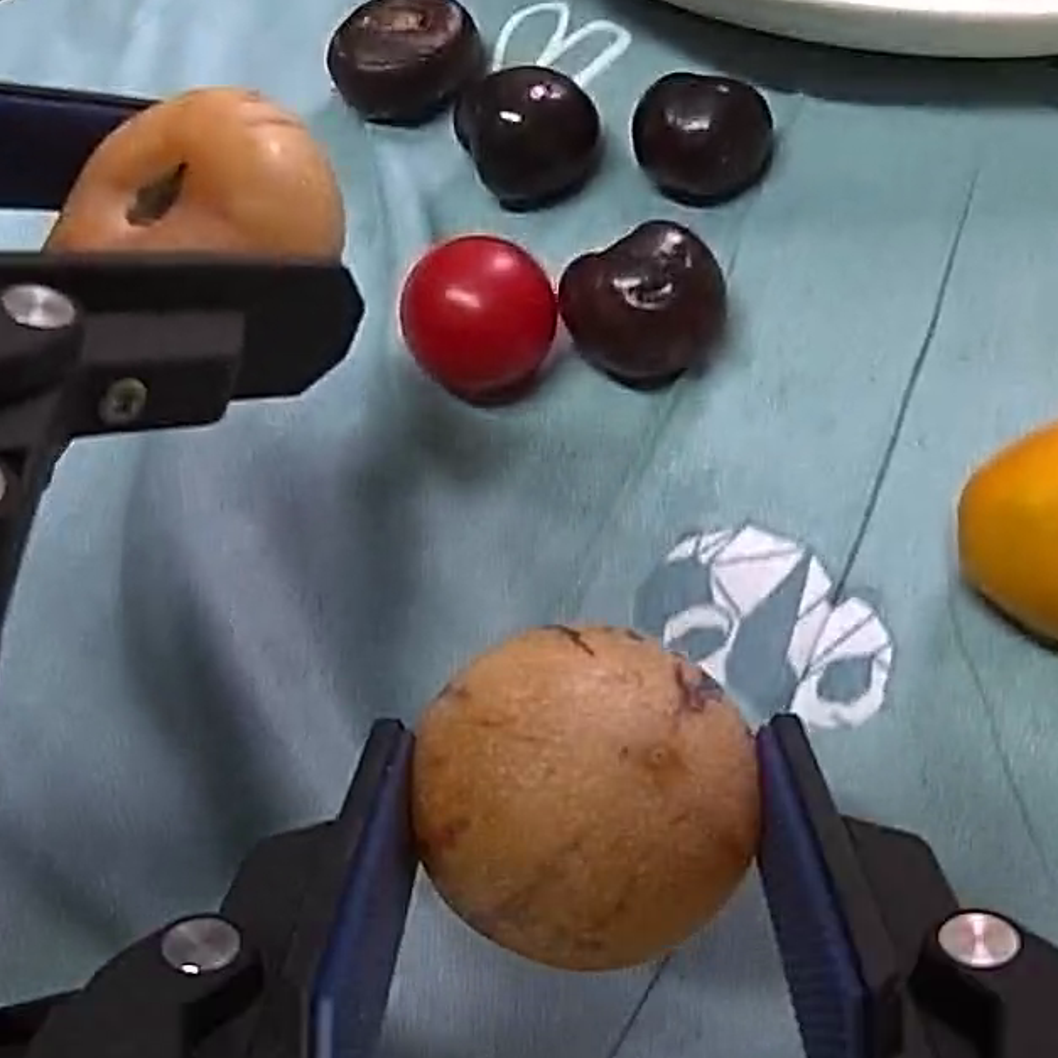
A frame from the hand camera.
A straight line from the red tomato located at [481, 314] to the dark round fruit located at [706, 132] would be 67 millimetres long.
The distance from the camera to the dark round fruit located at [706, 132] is 219 millimetres.
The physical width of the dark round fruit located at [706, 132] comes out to 31 millimetres.
